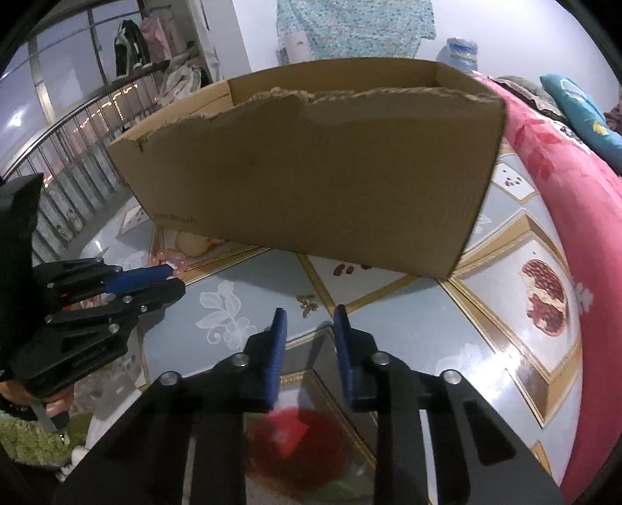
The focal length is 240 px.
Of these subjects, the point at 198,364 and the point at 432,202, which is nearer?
the point at 432,202

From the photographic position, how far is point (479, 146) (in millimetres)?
69

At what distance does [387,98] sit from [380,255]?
0.305 feet

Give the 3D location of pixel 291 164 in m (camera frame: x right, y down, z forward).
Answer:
(-0.008, -0.045, 0.111)

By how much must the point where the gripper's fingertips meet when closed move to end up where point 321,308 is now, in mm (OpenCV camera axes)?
(7, -6, 13)

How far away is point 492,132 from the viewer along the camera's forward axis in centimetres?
6.1

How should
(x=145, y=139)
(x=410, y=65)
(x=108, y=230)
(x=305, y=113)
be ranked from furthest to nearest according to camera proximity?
(x=108, y=230)
(x=410, y=65)
(x=145, y=139)
(x=305, y=113)

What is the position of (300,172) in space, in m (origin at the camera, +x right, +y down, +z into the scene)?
(-0.004, -0.042, 0.113)

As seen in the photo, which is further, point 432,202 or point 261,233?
point 261,233

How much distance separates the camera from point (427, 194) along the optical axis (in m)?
0.096

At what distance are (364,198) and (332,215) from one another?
2.3 cm

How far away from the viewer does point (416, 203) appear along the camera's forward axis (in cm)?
10.3

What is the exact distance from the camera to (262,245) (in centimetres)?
18.0

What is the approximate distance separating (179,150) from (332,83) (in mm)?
222

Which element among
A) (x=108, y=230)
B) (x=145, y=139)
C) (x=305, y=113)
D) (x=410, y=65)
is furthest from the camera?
(x=108, y=230)

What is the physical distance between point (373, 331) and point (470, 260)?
8.9 cm

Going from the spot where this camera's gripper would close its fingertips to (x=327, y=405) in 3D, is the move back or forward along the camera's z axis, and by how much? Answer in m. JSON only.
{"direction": "back", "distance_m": 0.024}

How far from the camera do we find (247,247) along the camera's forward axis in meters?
0.186

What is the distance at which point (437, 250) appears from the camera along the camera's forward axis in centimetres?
12.0

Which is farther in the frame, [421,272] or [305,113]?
[421,272]

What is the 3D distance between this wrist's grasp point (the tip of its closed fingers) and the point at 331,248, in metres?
0.051

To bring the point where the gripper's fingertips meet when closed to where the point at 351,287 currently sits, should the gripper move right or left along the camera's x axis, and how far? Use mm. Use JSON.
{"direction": "right", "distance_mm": 26}

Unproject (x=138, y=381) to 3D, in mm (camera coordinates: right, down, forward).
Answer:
(-125, 92, 126)

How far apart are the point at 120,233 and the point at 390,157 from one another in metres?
0.334

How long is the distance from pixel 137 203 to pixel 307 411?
363mm

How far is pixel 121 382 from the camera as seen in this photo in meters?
0.127

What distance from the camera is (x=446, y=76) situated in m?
0.149
